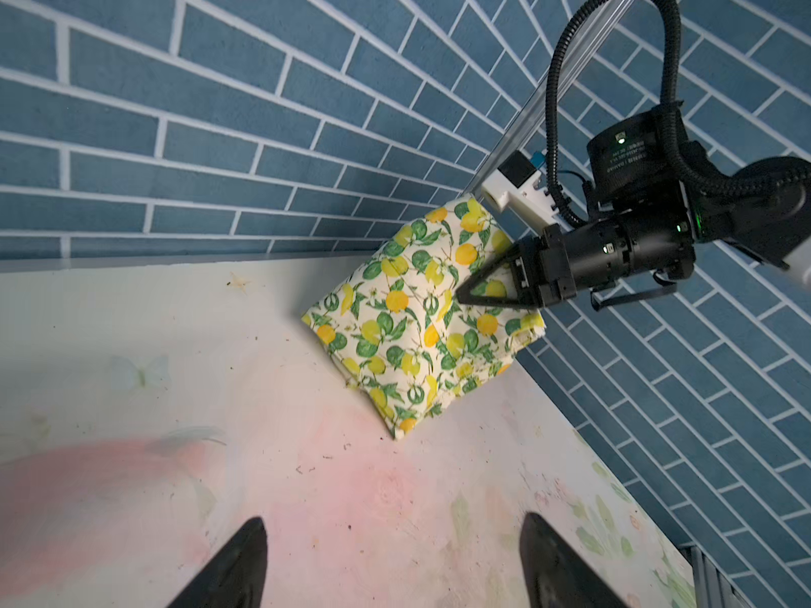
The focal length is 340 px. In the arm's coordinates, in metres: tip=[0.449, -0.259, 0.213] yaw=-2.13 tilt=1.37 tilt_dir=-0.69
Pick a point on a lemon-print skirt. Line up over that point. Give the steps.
Lemon-print skirt: pixel (402, 337)
Going straight down, the gripper lands: below the image
Error right in the image ≈ 0.084 m
Error up in the image ≈ 0.226 m
Image right, in the arm's axes = (cos(yaw), sin(yaw)) = (cos(-2.13), sin(-2.13)) = (-0.531, -0.848)
Image up, in the arm's axes = (-sin(yaw), cos(yaw)) = (0.848, -0.531)
Move = error right · image right + error up · image up = 0.084 · (-0.531, -0.848) + 0.226 · (0.848, -0.531) = (0.147, -0.191) m
New position = tip + move = (0.449, -0.259) + (0.147, -0.191) = (0.596, -0.450) m
Length of the move = √(0.147² + (-0.191)²) = 0.241 m
Lined up already (within 0.02 m)? 0.241 ≥ 0.02, so no
